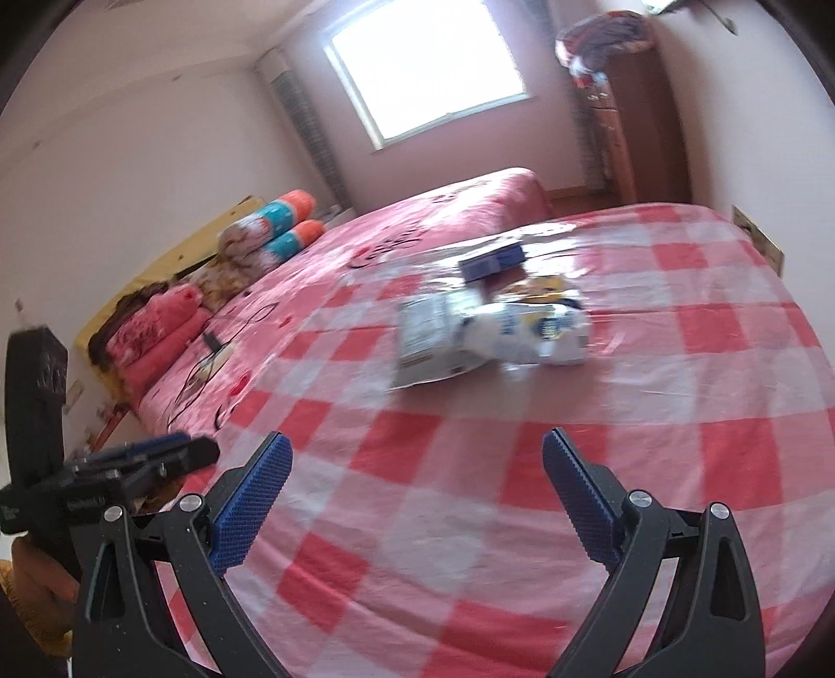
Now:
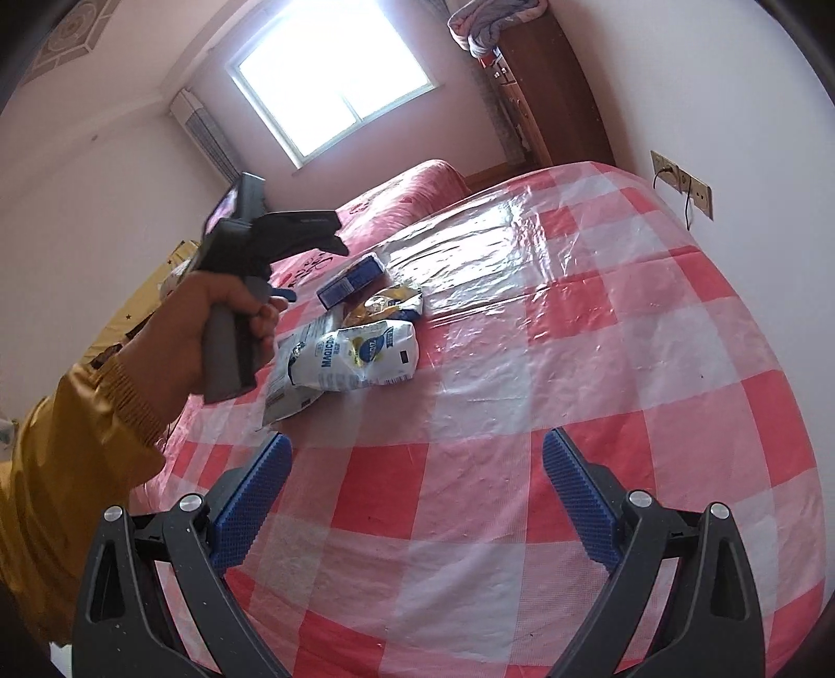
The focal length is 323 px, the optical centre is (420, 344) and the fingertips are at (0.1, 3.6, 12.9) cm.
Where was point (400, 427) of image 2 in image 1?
[576, 407]
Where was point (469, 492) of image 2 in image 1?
[654, 470]
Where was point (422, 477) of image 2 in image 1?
[608, 455]
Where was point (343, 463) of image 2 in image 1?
[509, 437]
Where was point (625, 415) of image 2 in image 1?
[762, 419]
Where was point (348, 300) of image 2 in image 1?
[487, 279]
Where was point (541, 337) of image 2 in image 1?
[696, 349]
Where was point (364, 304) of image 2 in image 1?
[516, 285]
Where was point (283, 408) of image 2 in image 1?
[420, 372]
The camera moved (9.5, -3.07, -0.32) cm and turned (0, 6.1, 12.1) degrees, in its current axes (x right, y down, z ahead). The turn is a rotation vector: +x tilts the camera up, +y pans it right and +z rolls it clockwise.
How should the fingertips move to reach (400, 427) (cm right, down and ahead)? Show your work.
Same point in image 1: (576, 407)
Lens distortion: too large to triangulate
Depth by eye ≈ 19.1 cm
Right of the camera = (x - centre x) × depth / focal length = (400 - 420) × 19.1 / 323 = -1.2 cm
Down from the camera = (y - centre y) × depth / focal length = (427 - 344) × 19.1 / 323 = 4.9 cm
Offset = (right, down, depth) - fingertips = (-1.2, 4.9, 19.1) - (0.1, 3.6, 12.9) = (-1.3, 1.3, 6.2) cm
Between the fingers? no
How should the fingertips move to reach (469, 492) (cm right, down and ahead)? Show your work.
Same point in image 1: (654, 470)
Lens distortion: too large to triangulate
Depth by eye ≈ 14.1 cm
Right of the camera ≈ 2.4 cm
Down from the camera ≈ 7.0 cm
Offset = (right, down, depth) - fingertips = (2.4, 7.0, 14.1) - (0.1, 3.6, 12.9) = (2.3, 3.4, 1.2) cm
Between the fingers? no
